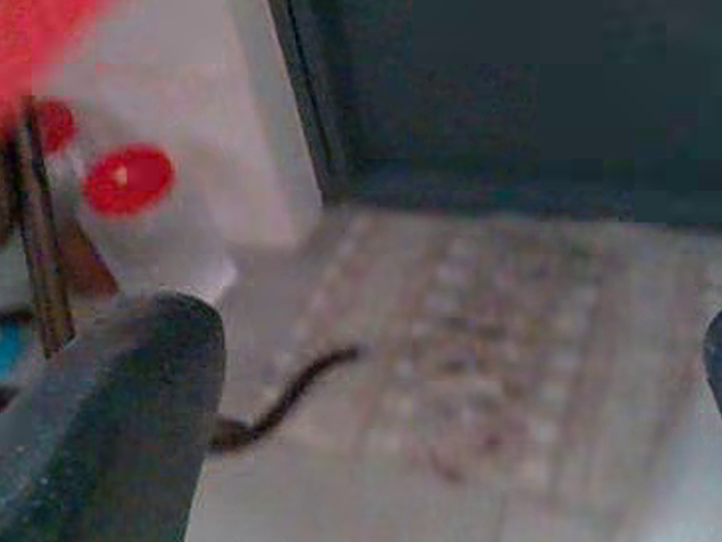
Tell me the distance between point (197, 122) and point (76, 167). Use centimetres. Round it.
approx 14 cm
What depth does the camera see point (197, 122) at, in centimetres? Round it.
94 cm, roughly.
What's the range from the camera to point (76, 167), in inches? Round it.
I'd say 36 in.
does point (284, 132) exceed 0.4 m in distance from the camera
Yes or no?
yes
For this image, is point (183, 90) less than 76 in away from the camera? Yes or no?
yes
